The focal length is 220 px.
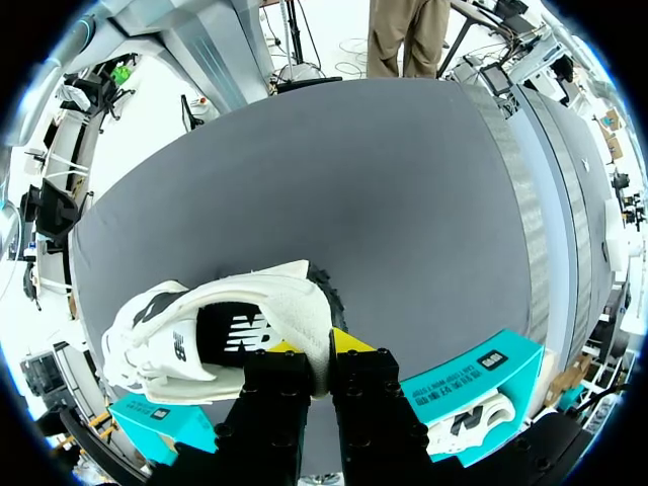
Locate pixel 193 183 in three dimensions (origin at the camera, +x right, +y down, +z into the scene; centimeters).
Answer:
(-27.1, -13.6, 37.9)

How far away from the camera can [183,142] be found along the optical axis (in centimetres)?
38.3

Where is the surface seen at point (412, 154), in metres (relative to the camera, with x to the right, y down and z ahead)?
(0.177, -0.184, 0.365)

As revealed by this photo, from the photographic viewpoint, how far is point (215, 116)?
33.61 inches

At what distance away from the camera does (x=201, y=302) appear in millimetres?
106

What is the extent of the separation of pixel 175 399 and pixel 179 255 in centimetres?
35.0

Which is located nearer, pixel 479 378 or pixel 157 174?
pixel 479 378

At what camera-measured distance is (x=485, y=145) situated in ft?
1.181

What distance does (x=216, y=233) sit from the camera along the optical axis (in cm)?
37.4

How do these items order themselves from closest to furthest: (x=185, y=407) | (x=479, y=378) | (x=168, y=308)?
(x=168, y=308) < (x=479, y=378) < (x=185, y=407)

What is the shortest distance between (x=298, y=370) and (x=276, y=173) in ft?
1.179

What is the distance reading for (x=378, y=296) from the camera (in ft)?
1.185

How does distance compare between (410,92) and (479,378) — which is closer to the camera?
(479,378)

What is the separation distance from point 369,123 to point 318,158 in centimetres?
13.2

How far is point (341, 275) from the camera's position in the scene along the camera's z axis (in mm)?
364

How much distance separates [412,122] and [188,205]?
0.502 meters

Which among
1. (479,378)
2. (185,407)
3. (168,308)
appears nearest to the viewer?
(168,308)

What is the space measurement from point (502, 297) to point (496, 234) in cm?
14.5

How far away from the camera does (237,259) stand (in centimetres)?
37.1

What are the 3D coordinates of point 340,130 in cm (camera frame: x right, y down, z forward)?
(3.6, -23.0, 37.1)

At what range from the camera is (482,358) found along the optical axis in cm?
30.1

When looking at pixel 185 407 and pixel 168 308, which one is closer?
pixel 168 308

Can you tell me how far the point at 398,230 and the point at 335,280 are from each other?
14.3cm
